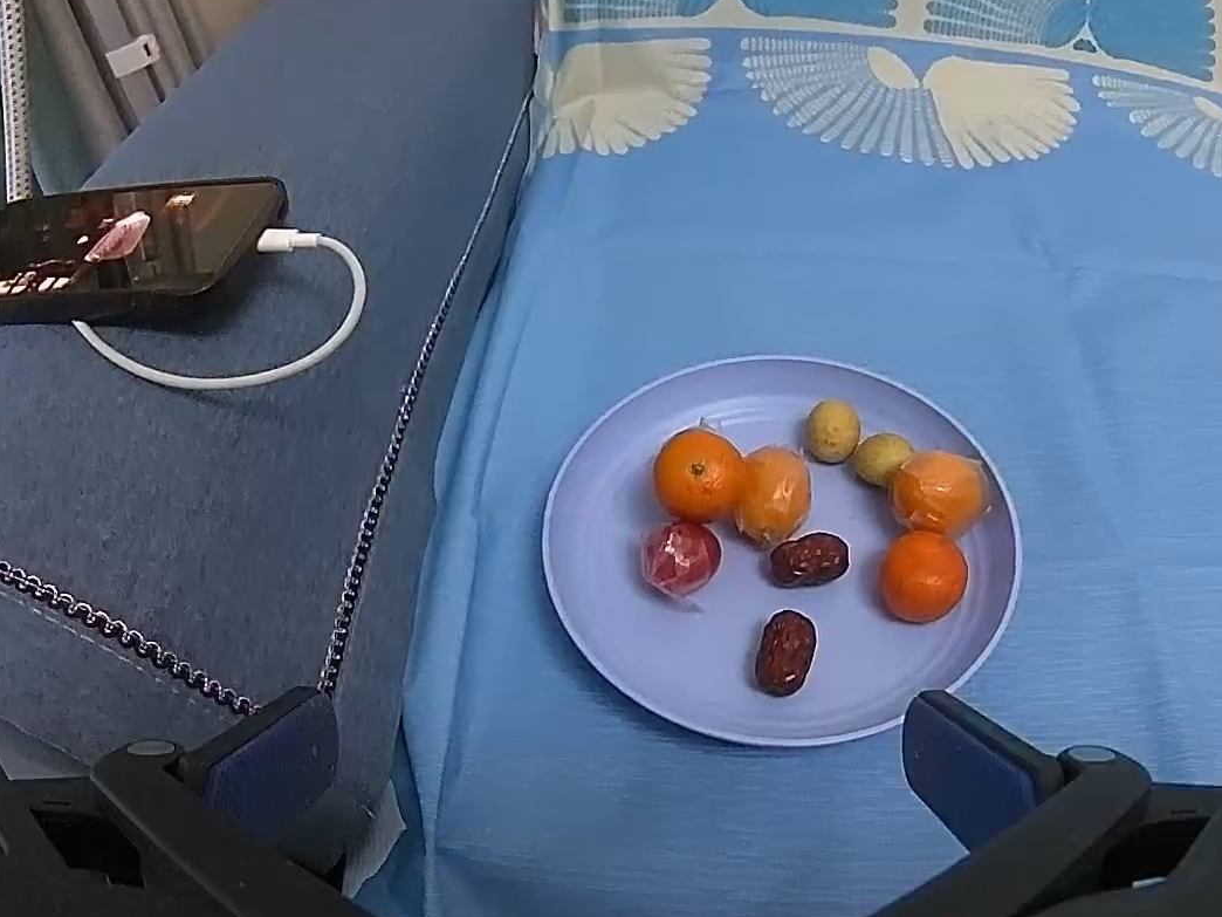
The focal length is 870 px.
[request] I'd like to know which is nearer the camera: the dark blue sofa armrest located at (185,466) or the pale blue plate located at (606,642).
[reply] The dark blue sofa armrest is nearer.
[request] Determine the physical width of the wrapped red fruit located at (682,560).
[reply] roughly 34 millimeters
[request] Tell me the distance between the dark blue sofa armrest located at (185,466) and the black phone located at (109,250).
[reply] 104 millimeters or so.
